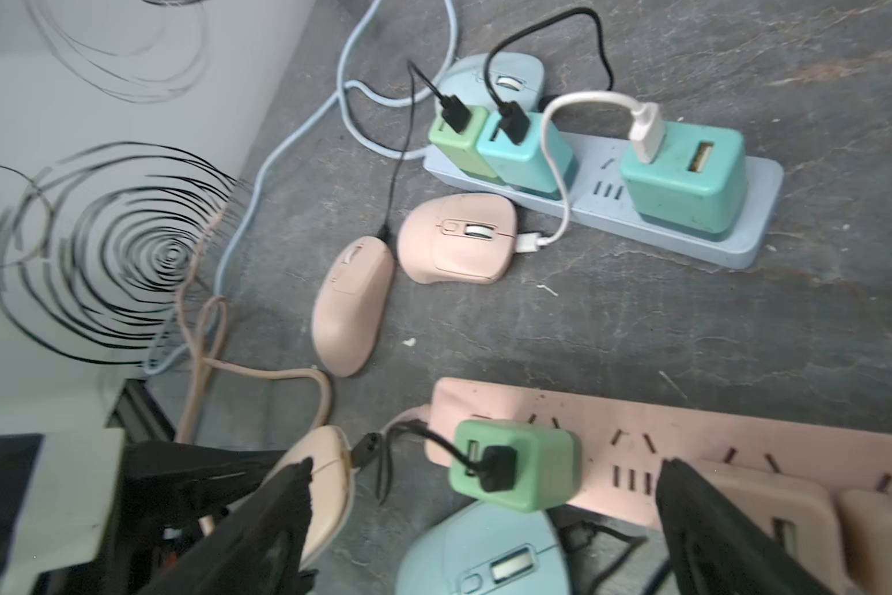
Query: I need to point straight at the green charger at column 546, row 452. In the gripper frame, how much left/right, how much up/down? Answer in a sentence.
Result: To line the gripper up with the green charger at column 546, row 452 in its own frame, it should move 2.2 cm right and 3.9 cm down.
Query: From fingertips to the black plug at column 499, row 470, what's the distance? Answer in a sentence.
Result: The straight-line distance between the gripper tips and the black plug at column 499, row 470 is 4.6 cm.
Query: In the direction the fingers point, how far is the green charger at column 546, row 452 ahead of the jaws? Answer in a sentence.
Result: Projected onto the approach axis, the distance from the fingertips to the green charger at column 546, row 452 comes to 3.9 cm.
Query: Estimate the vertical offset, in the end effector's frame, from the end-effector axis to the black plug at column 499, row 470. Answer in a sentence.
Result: The up/down move of the end effector in its own frame that lines it up with the black plug at column 499, row 470 is 3.6 cm down.
